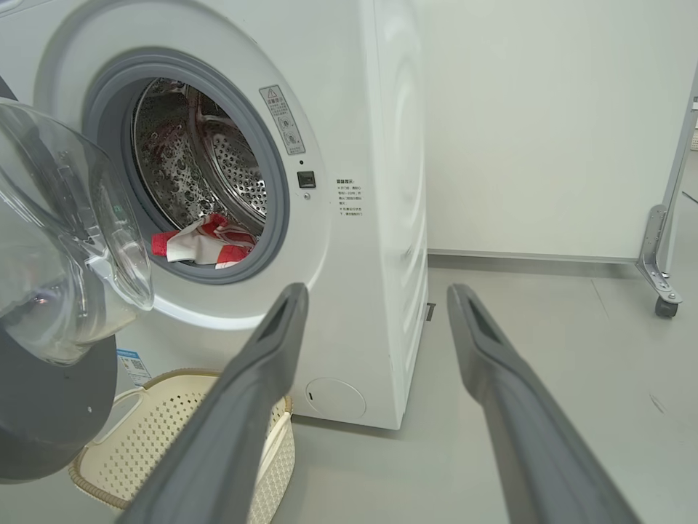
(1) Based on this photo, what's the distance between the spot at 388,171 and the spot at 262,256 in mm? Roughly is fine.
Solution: 214 millimeters.
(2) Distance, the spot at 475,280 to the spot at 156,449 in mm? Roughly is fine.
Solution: 871 millimeters.
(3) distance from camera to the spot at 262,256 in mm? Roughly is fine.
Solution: 513 millimeters.
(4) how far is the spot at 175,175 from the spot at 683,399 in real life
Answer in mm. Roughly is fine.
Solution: 994 millimeters.
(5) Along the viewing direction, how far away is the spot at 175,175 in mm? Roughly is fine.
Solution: 646 millimeters.
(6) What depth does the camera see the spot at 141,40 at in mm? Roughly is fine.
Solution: 424 millimeters.
